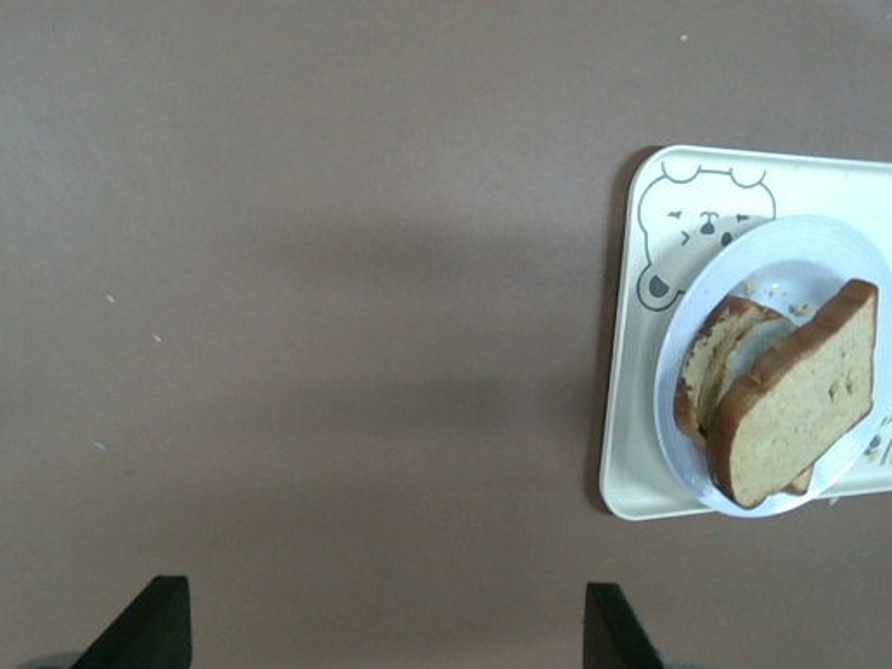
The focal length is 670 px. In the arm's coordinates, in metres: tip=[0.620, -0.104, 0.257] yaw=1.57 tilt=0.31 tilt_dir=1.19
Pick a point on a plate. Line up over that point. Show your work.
Plate: pixel (790, 262)
Where the gripper would land: (290, 387)
Offset right in the picture ≈ 0.352 m
Offset up in the picture ≈ 0.064 m
Picture right, in the arm's axes = (cos(yaw), sin(yaw)) = (cos(1.57), sin(1.57)) = (0.001, 1.000)
Picture up, in the arm's axes = (-sin(yaw), cos(yaw)) = (-1.000, 0.001)
Move = offset right * picture right + offset up * picture up = 0.352 * (0.001, 1.000) + 0.064 * (-1.000, 0.001) = (-0.064, 0.352) m
New position = tip + move = (0.620, -0.104) + (-0.064, 0.352) = (0.556, 0.248) m
Length of the move = sqrt((-0.064)^2 + 0.352^2) = 0.358 m
Already lined up (within 0.02 m)? 0.358 >= 0.02, so no
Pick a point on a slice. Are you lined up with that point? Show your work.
Slice: pixel (804, 392)
Where the gripper would land: (290, 387)
Offset right in the picture ≈ 0.309 m
Offset up in the picture ≈ -0.012 m
Picture right, in the arm's axes = (cos(yaw), sin(yaw)) = (cos(1.57), sin(1.57)) = (0.001, 1.000)
Picture up, in the arm's axes = (-sin(yaw), cos(yaw)) = (-1.000, 0.001)
Move = offset right * picture right + offset up * picture up = 0.309 * (0.001, 1.000) + (-0.012) * (-1.000, 0.001) = (0.012, 0.309) m
New position = tip + move = (0.620, -0.104) + (0.012, 0.309) = (0.632, 0.205) m
Length of the move = sqrt(0.012^2 + 0.309^2) = 0.309 m
Lined up (within 0.02 m)? 0.309 >= 0.02, so no
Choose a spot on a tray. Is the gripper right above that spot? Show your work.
Tray: pixel (697, 196)
Where the gripper would land: (290, 387)
Offset right in the picture ≈ 0.283 m
Offset up in the picture ≈ 0.111 m
Picture right, in the arm's axes = (cos(yaw), sin(yaw)) = (cos(1.57), sin(1.57)) = (0.001, 1.000)
Picture up, in the arm's axes = (-sin(yaw), cos(yaw)) = (-1.000, 0.001)
Move = offset right * picture right + offset up * picture up = 0.283 * (0.001, 1.000) + 0.111 * (-1.000, 0.001) = (-0.111, 0.283) m
New position = tip + move = (0.620, -0.104) + (-0.111, 0.283) = (0.509, 0.179) m
Length of the move = sqrt((-0.111)^2 + 0.283^2) = 0.304 m
Lined up (within 0.02 m)? 0.304 >= 0.02, so no
